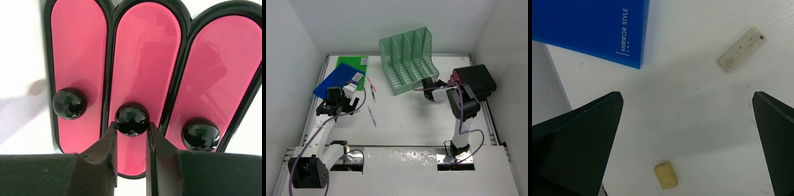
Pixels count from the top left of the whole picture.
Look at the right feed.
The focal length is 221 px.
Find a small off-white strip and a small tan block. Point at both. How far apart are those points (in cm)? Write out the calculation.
Small off-white strip: at (742, 49), depth ≈ 23.5 cm
Small tan block: at (665, 175), depth ≈ 29.1 cm
Offset in the image plane ≈ 18.6 cm
Depth offset = 29.1 - 23.5 = 5.6 cm
Straight-line distance = √(offset in the image plane² + depth offset²) = √(18.6² + 5.6²) = 19.4 cm
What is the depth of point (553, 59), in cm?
32.8
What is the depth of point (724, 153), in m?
0.274
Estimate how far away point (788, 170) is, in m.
0.096
